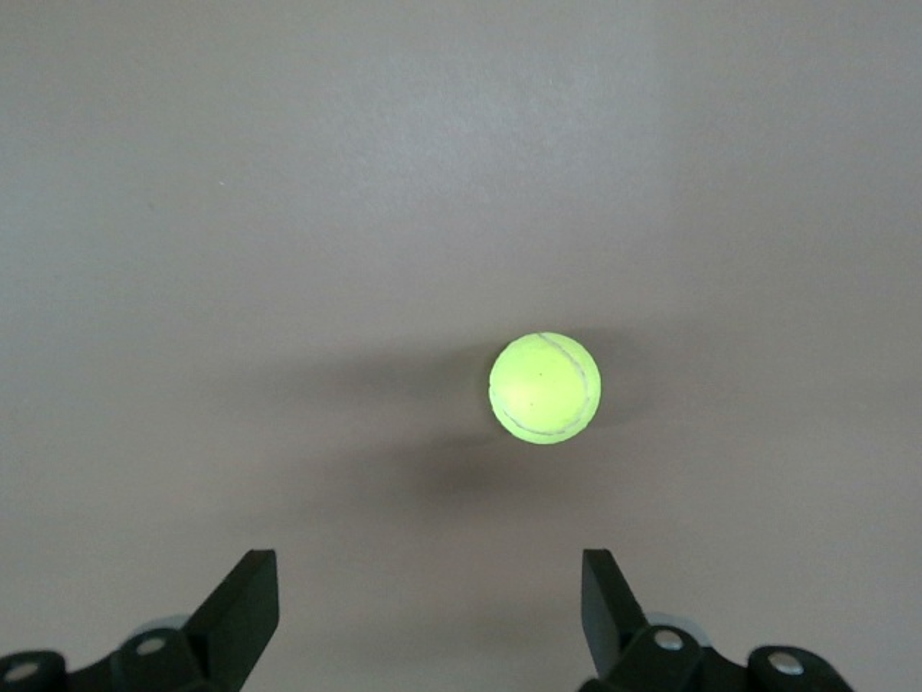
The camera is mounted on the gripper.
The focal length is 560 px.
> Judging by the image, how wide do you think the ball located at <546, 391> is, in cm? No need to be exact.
Best guess: 7 cm.
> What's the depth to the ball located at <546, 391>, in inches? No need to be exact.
Roughly 12 in from the viewpoint.
